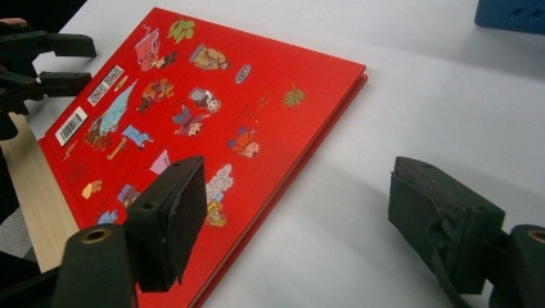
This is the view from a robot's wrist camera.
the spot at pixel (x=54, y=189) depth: 273 mm.
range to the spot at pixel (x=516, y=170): 105 mm.
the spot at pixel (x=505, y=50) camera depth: 124 mm.
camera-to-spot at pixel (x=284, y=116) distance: 152 mm.
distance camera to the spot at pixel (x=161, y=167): 176 mm.
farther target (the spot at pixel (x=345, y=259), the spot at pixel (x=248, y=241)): The spot at pixel (x=248, y=241).
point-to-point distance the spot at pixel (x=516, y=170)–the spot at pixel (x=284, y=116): 101 mm.
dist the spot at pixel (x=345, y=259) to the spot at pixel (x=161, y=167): 122 mm.
